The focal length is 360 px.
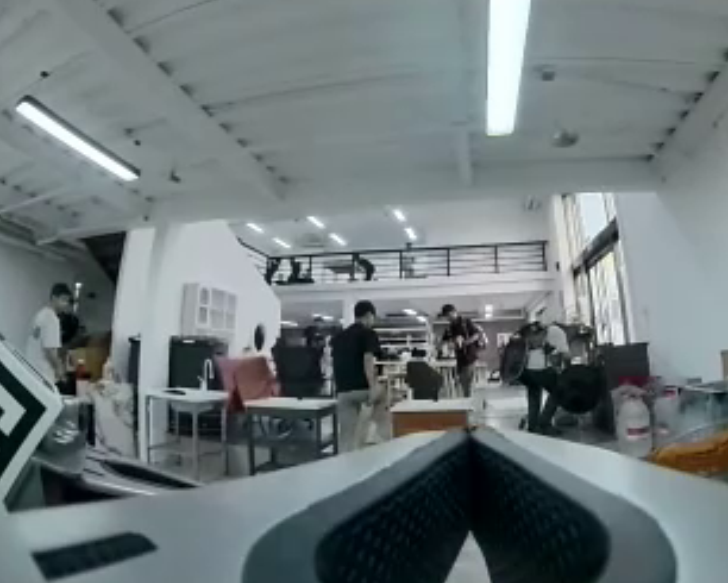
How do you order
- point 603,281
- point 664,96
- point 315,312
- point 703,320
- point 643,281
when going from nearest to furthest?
point 664,96
point 703,320
point 643,281
point 603,281
point 315,312

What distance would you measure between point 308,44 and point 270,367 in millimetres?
3212

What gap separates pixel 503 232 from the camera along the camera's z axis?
4.69 m

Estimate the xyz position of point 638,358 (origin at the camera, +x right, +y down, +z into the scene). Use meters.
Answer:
(2.552, 0.711, 2.754)

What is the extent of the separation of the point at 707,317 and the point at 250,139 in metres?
4.19

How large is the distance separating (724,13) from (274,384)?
16.413 feet

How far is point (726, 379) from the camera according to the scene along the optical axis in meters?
1.70

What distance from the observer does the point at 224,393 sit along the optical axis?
3.79 m

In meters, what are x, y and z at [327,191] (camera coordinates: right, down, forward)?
(-0.398, -1.006, 3.673)

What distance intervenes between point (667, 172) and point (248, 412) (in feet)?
14.53

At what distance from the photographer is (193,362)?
4.08 m

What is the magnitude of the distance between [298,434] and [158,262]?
2.51 metres

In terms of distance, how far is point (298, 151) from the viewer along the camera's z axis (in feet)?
10.45

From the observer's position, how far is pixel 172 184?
392.4cm

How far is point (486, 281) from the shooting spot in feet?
15.04

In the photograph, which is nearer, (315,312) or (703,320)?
(703,320)

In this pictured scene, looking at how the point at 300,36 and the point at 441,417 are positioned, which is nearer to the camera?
the point at 300,36

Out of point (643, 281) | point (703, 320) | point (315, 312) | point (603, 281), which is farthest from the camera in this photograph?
point (315, 312)

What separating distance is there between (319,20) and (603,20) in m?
1.61

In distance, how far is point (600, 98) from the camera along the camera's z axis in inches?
78.61

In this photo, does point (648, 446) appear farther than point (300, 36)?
Yes

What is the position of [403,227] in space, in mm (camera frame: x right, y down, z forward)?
(519, -883, 4909)

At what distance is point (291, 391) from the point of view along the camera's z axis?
3903 millimetres
